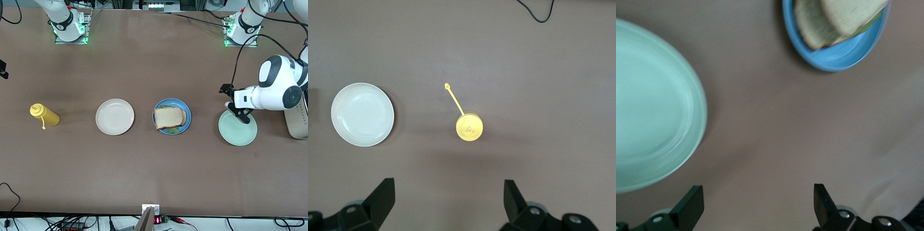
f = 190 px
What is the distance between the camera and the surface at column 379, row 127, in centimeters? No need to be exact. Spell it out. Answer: fifty-nine centimetres
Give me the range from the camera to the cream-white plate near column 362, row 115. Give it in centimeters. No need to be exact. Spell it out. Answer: fifty-nine centimetres
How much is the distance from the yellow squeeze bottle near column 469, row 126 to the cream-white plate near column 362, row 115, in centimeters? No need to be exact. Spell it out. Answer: thirty-eight centimetres
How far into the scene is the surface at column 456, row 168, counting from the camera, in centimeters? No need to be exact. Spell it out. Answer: sixty-one centimetres
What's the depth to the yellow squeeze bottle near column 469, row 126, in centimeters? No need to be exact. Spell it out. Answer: forty-two centimetres
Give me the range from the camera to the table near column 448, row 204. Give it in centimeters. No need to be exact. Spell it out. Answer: sixty-two centimetres
